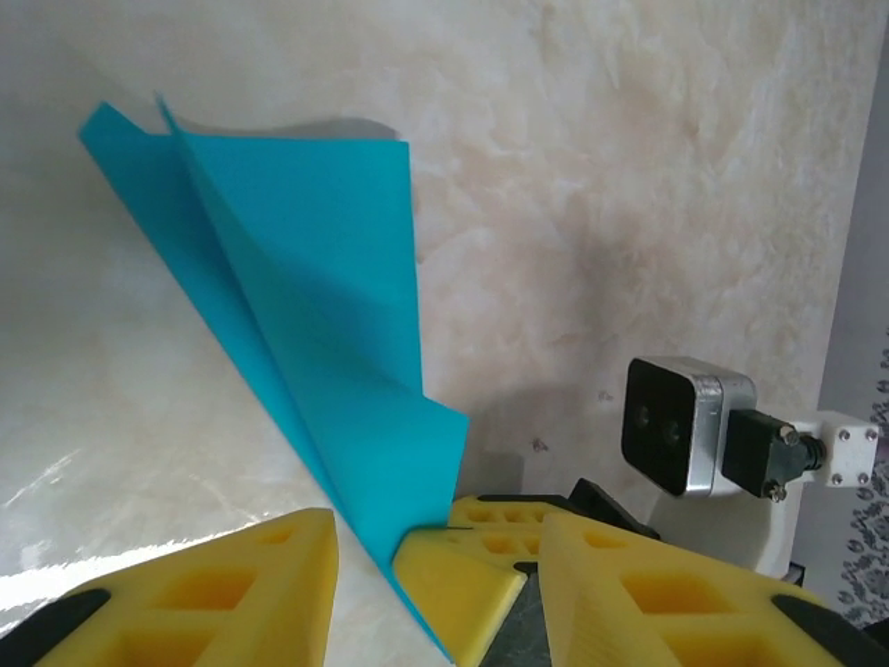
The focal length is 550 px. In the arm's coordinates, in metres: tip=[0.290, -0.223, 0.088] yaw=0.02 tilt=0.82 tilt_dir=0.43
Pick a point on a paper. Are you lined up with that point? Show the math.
Paper: pixel (307, 307)
Spot straight below the gripper: (245, 433)
Error right in the image: about 0.016 m
Error up in the image: about 0.033 m
Image right, in the arm's axes = (cos(yaw), sin(yaw)) = (cos(0.02), sin(0.02)) = (1.000, 0.020)
Image up, in the arm's axes = (-sin(yaw), cos(yaw)) = (-0.020, 1.000)
Move = error right * image right + error up * image up = 0.016 * (1.000, 0.020) + 0.033 * (-0.020, 1.000) = (0.015, 0.033) m
Target = tip + move = (0.290, -0.223) + (0.015, 0.033) = (0.305, -0.190) m
Length of the move = sqrt(0.015^2 + 0.033^2) = 0.036 m
Lined up (within 0.02 m)? 0.036 >= 0.02, so no
